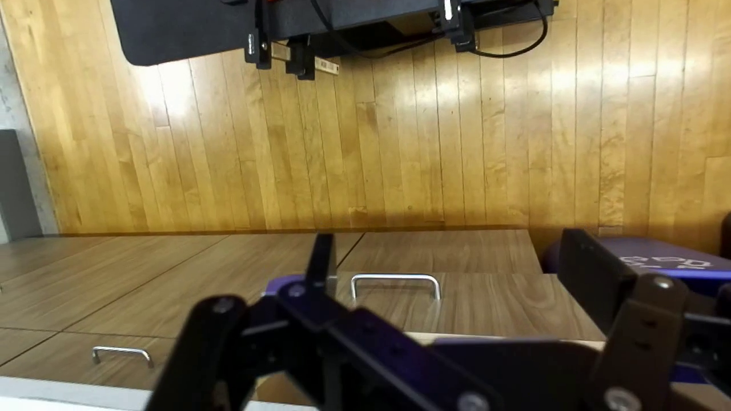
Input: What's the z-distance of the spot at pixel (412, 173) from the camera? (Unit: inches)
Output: approximately 47.5 in
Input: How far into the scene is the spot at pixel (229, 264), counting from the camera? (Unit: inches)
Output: approximately 40.8 in
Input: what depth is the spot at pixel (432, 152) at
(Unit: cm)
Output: approximately 117.8 cm
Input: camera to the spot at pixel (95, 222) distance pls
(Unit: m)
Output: approximately 1.536 m
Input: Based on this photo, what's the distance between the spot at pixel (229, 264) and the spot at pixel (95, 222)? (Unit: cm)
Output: approximately 83.1 cm
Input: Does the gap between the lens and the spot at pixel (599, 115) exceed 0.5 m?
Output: yes
